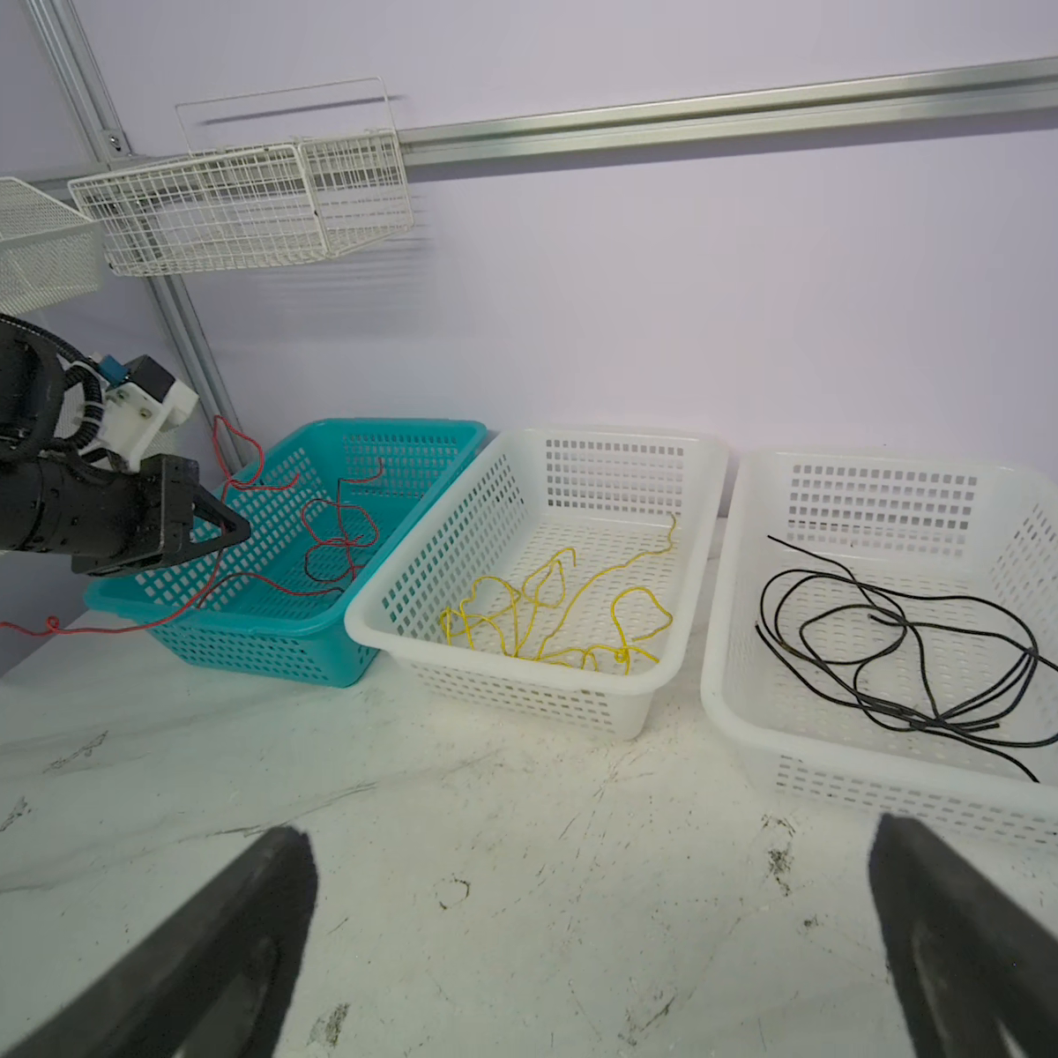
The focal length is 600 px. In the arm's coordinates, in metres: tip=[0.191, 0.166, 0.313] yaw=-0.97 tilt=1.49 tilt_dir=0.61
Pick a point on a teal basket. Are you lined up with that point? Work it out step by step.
Teal basket: pixel (257, 629)
Where the gripper would land if it went straight down: below the image
Error right in the image ≈ -0.274 m
Error up in the image ≈ 0.295 m
Image right, in the arm's axes = (cos(yaw), sin(yaw)) = (cos(-0.97), sin(-0.97)) = (0.565, -0.825)
Image up, in the arm's axes = (-sin(yaw), cos(yaw)) = (0.825, 0.565)
Move = error right × image right + error up × image up = -0.274 × (0.565, -0.825) + 0.295 × (0.825, 0.565) = (0.089, 0.393) m
Target = tip + move = (0.191, 0.166) + (0.089, 0.393) = (0.280, 0.559) m
Length of the move = √(0.089² + 0.393²) = 0.403 m
Lined up (within 0.02 m)? 0.403 ≥ 0.02, so no
